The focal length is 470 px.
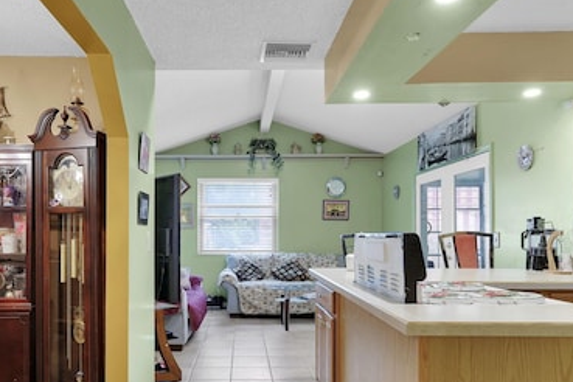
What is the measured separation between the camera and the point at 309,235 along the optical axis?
786 centimetres

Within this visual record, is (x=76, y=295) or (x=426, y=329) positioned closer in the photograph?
(x=426, y=329)

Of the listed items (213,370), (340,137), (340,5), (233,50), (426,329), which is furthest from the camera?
(340,137)

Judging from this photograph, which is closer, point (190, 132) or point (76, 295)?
point (76, 295)

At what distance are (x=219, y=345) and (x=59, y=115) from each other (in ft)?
9.58

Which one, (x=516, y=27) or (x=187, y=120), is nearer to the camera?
(x=516, y=27)

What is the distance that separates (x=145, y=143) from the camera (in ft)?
9.87

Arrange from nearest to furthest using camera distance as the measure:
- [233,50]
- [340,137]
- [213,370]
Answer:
[233,50] → [213,370] → [340,137]

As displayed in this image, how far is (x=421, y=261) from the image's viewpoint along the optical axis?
1756 millimetres

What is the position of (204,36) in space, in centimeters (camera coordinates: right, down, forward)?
(-53, -96, 300)

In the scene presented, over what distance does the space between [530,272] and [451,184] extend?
2.56 meters

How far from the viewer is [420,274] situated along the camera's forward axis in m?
1.74

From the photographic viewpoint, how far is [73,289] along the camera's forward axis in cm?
281

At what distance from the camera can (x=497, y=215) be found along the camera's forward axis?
187 inches

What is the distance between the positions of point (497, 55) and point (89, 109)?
2.76 metres

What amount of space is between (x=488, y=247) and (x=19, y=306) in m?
3.83

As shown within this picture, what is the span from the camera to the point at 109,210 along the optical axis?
2.60 m

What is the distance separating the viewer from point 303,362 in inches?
168

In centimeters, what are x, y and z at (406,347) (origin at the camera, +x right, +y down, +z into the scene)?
(39, 52, 156)

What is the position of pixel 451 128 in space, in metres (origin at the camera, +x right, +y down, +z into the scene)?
(1.90, -0.71, 5.86)

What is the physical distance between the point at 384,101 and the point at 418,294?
2295mm

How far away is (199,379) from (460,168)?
3715 mm

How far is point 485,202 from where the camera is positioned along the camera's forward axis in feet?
16.4
